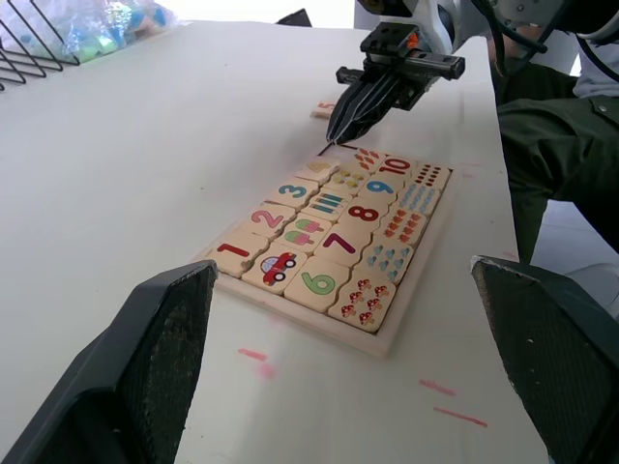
### hey which is further back, the pale tile at pixel (317, 173) or the spot at (419, 362)
The pale tile at pixel (317, 173)

### Find the distance between the spot at (418, 58) and the spot at (296, 381). (in meters)
0.252 meters

### How far back from the lens is the spot at (368, 289)? (in meters)
0.217 meters

### How far from the camera would you say the spot at (23, 322) is? (in meters)
0.203 meters

### What distance is the spot at (296, 381) from the camera at? (in meters)
0.179 meters

